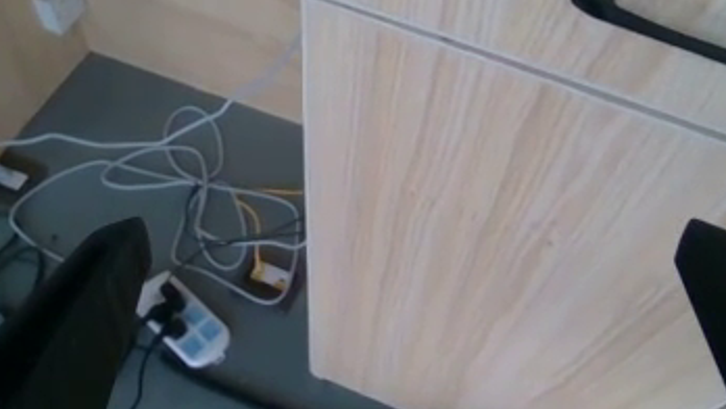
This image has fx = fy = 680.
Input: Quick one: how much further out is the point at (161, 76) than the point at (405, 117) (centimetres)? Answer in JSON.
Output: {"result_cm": 81.8}
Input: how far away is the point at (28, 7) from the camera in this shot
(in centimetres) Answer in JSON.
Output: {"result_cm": 118.0}
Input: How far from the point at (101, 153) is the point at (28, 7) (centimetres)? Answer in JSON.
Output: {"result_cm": 25.9}
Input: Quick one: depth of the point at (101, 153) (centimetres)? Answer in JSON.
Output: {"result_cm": 123.0}
